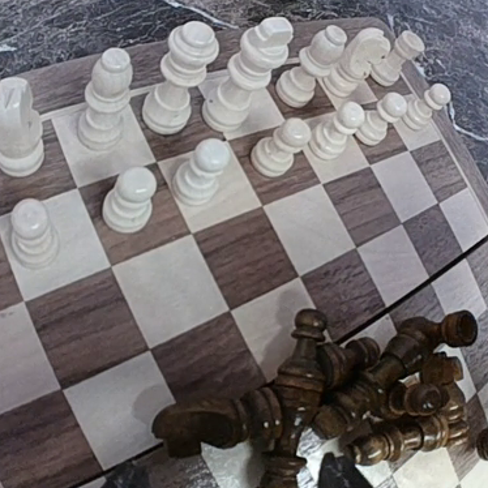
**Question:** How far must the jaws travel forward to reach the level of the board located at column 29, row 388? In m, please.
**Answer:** Approx. 0.031 meters.

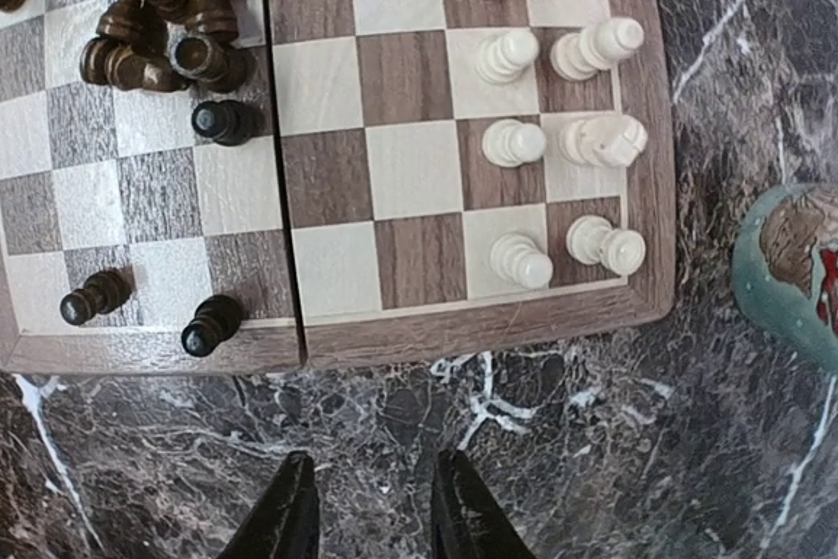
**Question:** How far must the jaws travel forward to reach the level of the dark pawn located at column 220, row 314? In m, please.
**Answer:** Approx. 0.065 meters.

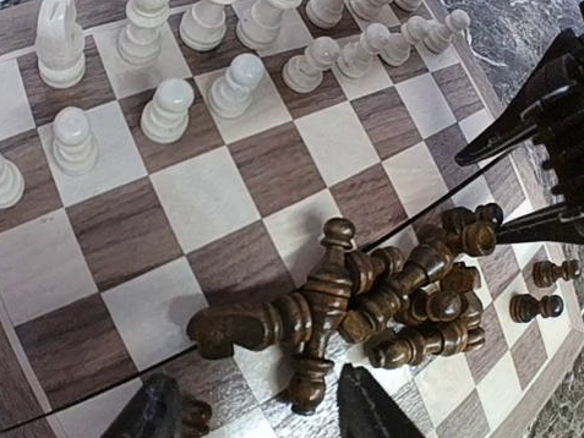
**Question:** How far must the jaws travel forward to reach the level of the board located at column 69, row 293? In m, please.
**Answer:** Approx. 0.030 meters.

